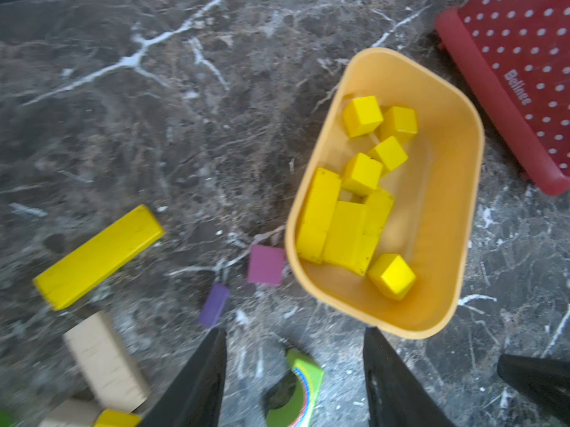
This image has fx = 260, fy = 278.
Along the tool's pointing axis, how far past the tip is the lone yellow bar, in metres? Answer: 0.105 m
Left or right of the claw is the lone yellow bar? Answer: left
